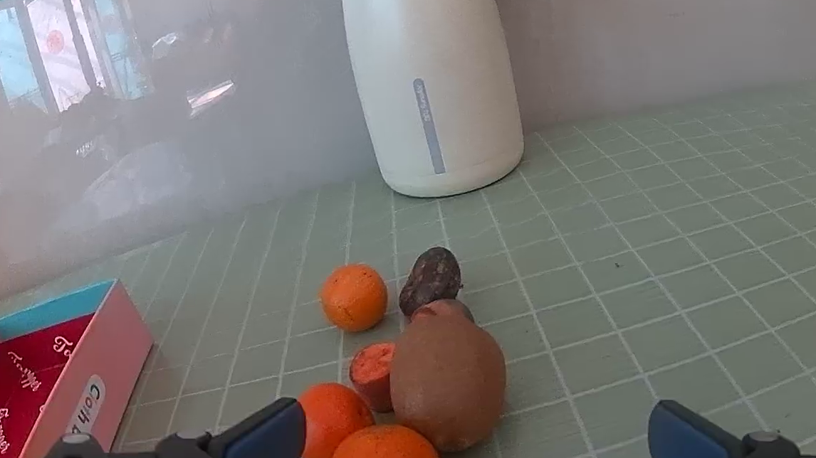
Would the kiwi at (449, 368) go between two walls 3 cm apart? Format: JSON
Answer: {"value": false}
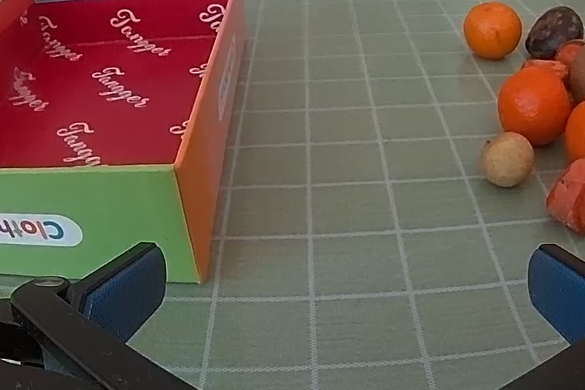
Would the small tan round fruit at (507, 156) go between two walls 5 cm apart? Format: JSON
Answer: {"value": true}
